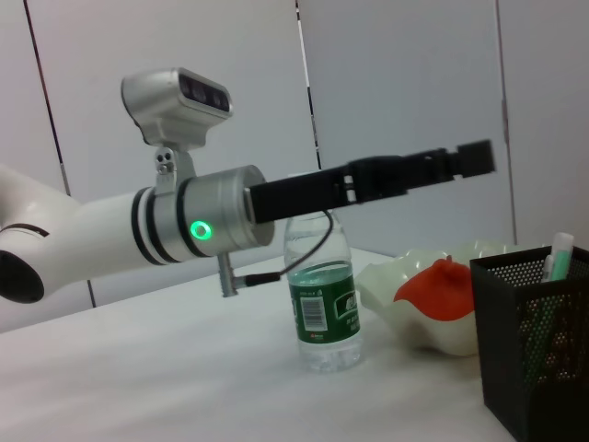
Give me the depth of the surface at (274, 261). The surface at (274, 261) sits about 0.931 m away.
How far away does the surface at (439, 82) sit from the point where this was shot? Looks like 0.683 m.
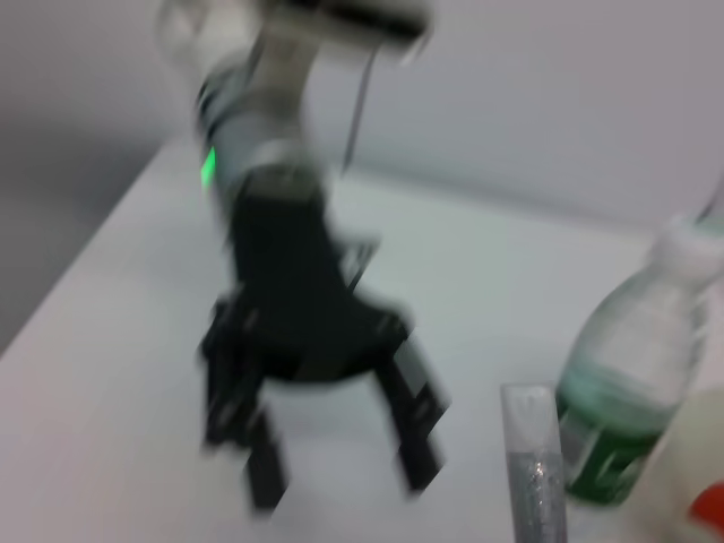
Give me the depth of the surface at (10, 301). The surface at (10, 301) sits about 0.881 m away.
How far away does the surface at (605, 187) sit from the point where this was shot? Looks like 0.770 m.
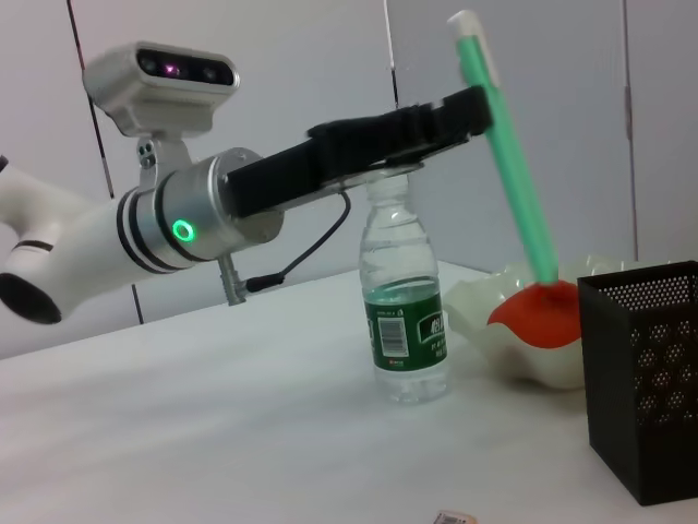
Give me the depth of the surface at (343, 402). The surface at (343, 402) sits about 0.531 m away.
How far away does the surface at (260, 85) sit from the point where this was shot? Looks like 0.875 m.
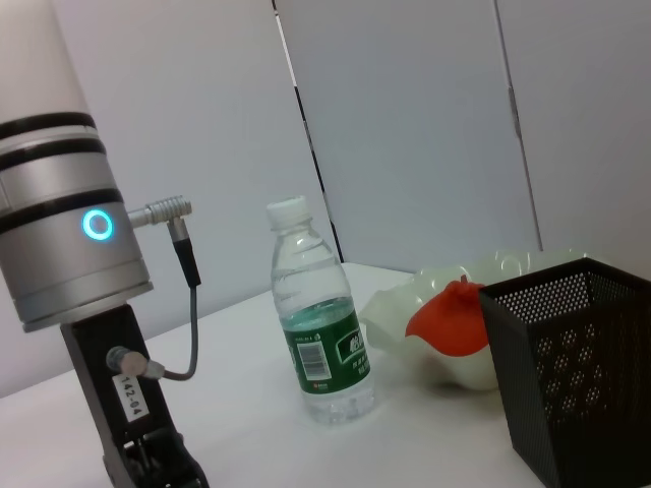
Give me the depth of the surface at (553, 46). The surface at (553, 46) sits about 0.529 m away.
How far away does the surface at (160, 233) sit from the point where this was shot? Looks like 0.857 m.
